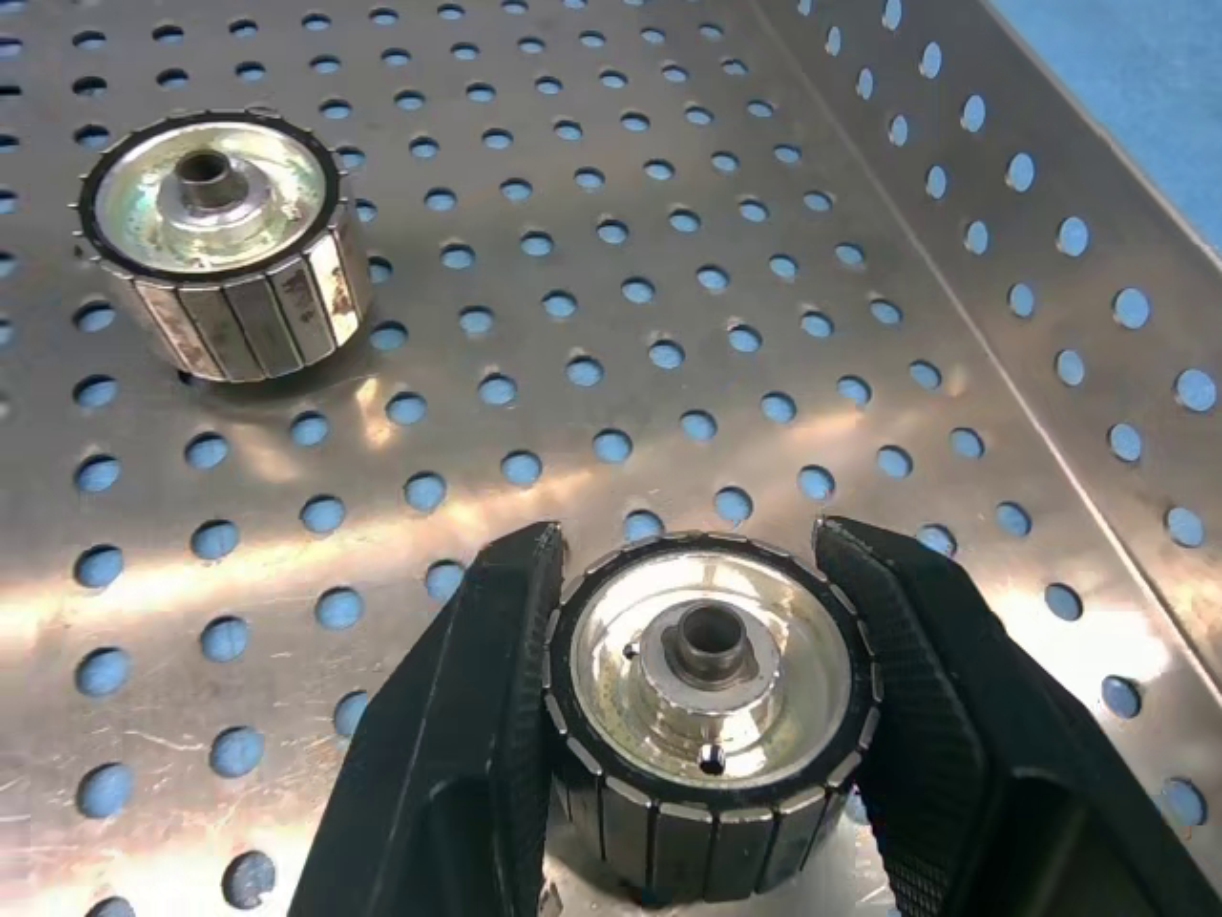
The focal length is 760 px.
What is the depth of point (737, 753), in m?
0.075
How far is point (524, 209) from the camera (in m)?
0.168
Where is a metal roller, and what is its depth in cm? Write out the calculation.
Pixel: (218, 220)
Endpoints: (169, 119), (293, 369)
Apparent size = √((293 - 169)² + (369 - 119)²) = 279 px
Real size ≈ 4.9 cm
Depth = focal length · real size / apparent size = 760 · 4.9 / 279 = 13.3 cm
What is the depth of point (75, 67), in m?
0.178
